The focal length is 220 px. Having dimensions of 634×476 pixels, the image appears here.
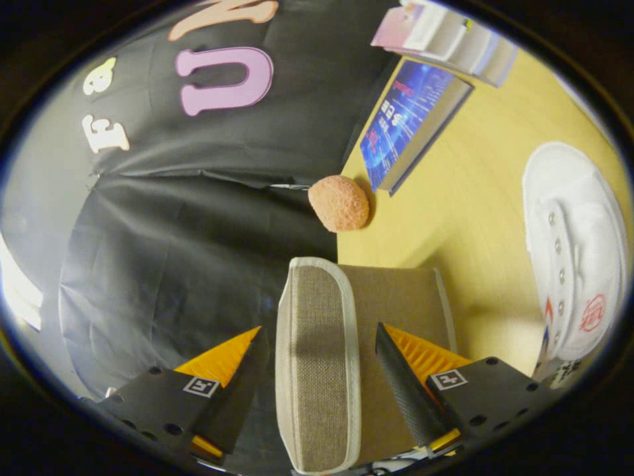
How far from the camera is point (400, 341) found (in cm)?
11.0

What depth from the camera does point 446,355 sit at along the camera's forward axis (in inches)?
3.31

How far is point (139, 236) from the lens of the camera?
25.00 inches

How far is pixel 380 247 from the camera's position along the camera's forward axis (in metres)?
0.383

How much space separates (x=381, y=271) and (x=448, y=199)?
13.2cm

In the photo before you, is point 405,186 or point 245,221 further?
point 245,221

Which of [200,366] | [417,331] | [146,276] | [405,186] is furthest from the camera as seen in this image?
[146,276]

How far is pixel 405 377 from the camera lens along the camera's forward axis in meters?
0.076

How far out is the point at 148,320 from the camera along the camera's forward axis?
0.513 metres

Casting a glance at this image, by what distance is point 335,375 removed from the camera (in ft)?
0.429

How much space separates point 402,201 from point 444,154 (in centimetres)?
11.8

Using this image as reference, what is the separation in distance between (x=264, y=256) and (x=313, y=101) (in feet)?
1.916

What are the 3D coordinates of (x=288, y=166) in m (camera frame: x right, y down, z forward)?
(-0.103, -0.301, 0.748)

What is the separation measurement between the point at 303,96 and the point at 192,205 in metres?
0.590

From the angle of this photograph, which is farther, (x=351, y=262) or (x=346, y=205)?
(x=351, y=262)

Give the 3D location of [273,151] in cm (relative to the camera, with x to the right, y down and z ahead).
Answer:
(-15.2, -34.7, 69.5)

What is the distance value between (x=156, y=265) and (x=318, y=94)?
2.723 ft

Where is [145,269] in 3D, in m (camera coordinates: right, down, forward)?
(-0.616, 0.119, 0.590)

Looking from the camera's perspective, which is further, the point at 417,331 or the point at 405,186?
the point at 405,186

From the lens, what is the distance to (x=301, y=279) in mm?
173

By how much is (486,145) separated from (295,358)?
0.969 ft

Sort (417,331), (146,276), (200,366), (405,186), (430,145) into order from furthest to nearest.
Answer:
(146,276), (405,186), (430,145), (417,331), (200,366)

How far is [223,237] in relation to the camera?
2.264 ft
